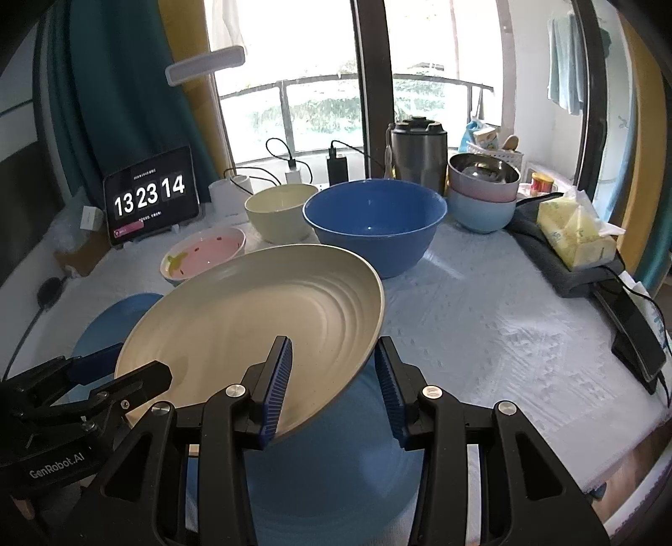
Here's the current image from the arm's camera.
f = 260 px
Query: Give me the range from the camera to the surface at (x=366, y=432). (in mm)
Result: 163 millimeters
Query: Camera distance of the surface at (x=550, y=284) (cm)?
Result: 25.0 centimeters
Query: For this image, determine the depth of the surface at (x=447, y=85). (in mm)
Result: 1546 millimeters
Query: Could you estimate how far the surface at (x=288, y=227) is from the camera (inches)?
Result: 14.3 inches
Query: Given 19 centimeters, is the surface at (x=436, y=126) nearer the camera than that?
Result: no
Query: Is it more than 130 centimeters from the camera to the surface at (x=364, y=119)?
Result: no
